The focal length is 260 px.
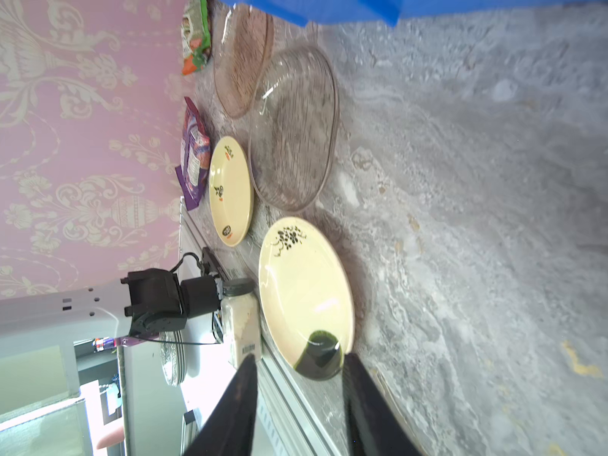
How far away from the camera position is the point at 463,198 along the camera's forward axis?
15.3cm

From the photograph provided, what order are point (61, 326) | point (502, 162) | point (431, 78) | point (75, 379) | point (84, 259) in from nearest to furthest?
point (502, 162)
point (431, 78)
point (61, 326)
point (84, 259)
point (75, 379)

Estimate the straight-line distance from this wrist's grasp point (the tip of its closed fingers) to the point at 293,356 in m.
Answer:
0.200

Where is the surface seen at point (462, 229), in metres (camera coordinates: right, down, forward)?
(0.094, 0.001, 0.154)

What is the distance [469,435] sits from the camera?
0.162m

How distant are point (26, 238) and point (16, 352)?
14.29 inches

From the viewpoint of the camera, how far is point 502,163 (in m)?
0.136

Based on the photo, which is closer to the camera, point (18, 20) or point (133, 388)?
point (18, 20)

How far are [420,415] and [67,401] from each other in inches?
42.23

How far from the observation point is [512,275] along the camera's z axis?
0.453 feet

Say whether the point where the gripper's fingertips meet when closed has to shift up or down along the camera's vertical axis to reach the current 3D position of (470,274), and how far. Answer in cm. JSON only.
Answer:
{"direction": "up", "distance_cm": 2.3}

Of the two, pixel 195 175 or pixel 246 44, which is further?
pixel 195 175

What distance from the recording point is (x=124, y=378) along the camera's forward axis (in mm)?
878

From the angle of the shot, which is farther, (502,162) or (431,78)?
(431,78)

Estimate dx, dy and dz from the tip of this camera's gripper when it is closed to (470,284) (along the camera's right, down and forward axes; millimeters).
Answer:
(101, -17, 58)

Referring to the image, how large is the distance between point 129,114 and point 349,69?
0.529 m

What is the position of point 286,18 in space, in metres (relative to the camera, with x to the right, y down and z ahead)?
(-0.015, -0.162, 0.208)

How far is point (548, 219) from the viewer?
125 millimetres

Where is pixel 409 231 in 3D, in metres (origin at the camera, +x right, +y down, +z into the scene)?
(0.073, 0.002, 0.180)

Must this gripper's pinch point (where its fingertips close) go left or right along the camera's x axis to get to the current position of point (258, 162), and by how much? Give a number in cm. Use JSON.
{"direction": "left", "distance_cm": 5.5}

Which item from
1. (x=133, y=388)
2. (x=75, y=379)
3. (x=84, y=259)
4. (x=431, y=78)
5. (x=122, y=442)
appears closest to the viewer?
(x=431, y=78)

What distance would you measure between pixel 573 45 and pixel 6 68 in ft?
2.298

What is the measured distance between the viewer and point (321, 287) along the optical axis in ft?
0.837

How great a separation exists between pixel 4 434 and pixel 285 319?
102.9 centimetres

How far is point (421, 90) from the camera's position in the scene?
165 millimetres

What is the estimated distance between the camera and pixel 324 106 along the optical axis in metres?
0.233

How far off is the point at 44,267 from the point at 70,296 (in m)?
0.372
